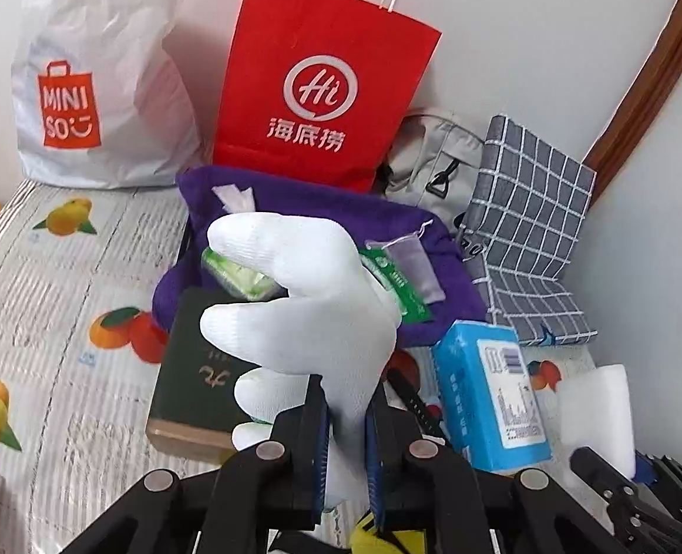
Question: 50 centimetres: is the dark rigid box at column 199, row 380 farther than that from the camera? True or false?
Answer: False

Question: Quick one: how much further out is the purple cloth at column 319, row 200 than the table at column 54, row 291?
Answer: 19.1 centimetres

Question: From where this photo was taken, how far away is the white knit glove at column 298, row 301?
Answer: 11.2 centimetres

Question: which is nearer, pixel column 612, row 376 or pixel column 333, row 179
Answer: Pixel column 612, row 376

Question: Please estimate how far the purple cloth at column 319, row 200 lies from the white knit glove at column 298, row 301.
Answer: 37.0 centimetres

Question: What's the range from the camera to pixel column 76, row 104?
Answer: 26.0 centimetres

